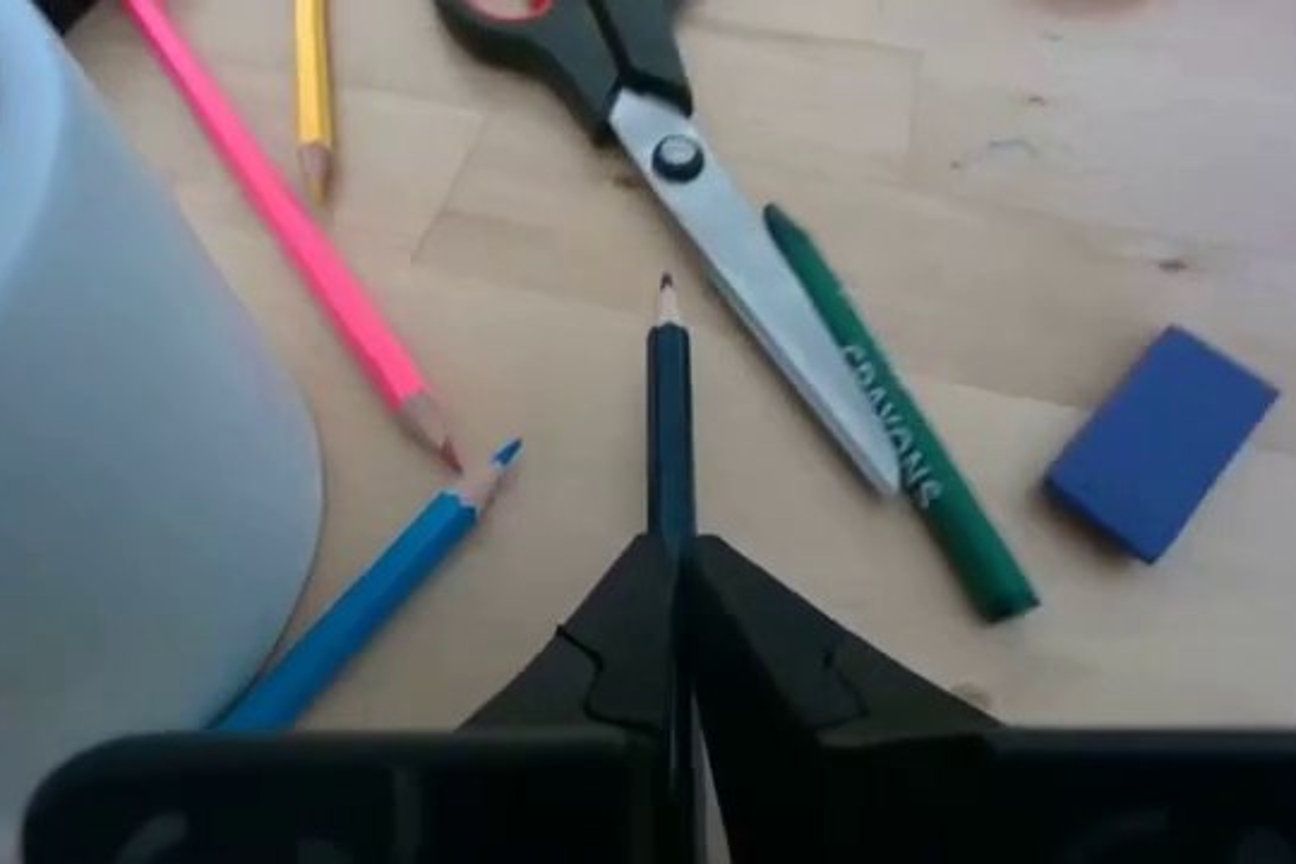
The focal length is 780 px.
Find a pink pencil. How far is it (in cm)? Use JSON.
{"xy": [291, 217], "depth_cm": 16.0}
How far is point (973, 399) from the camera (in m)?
0.138
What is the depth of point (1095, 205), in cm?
15.8
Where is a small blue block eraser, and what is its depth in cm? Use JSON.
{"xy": [1160, 442], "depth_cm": 12.7}
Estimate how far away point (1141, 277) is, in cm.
15.0
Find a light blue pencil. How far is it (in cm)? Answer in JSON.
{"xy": [375, 589], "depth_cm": 12.2}
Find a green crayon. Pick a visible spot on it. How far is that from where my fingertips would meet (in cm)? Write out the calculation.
Where the fingertips would meet: pixel (681, 575), depth ~ 11.0 cm
Green crayon: pixel (906, 445), depth ~ 13.1 cm
Forward = object depth - fingertip depth = 13.1 - 11.0 = 2.1 cm
Right of the fingertips ~ 4.0 cm
Down from the fingertips ~ -1.8 cm
Distance = sqrt(forward**2 + right**2 + down**2) = sqrt(2.1**2 + 4.0**2 + (-1.8)**2) = 4.9 cm
